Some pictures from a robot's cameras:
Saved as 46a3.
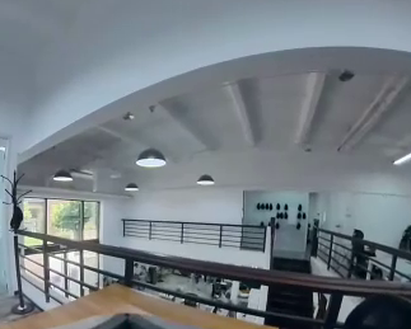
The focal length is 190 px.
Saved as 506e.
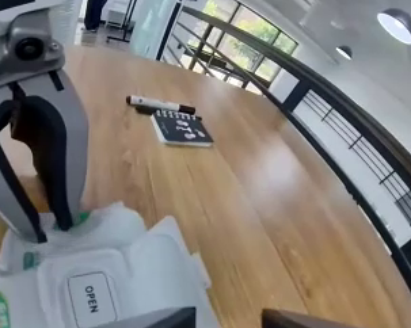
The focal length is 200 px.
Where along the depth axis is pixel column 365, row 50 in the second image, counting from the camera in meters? 4.60 m
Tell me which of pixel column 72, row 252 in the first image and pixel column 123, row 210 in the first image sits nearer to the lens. pixel column 72, row 252 in the first image
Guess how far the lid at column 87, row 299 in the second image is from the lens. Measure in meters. 0.11 m
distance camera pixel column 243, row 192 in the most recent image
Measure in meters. 0.33 m
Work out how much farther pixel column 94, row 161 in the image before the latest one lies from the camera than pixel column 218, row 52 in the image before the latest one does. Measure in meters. 4.21 m
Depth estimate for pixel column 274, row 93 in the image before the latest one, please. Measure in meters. 3.99 m
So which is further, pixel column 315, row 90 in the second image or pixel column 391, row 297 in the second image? pixel column 315, row 90 in the second image
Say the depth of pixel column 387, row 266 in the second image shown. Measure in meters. 0.36 m
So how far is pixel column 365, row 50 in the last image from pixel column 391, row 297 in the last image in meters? 6.86 m
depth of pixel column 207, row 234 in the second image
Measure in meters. 0.24 m
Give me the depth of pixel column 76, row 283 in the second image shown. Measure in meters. 0.12 m
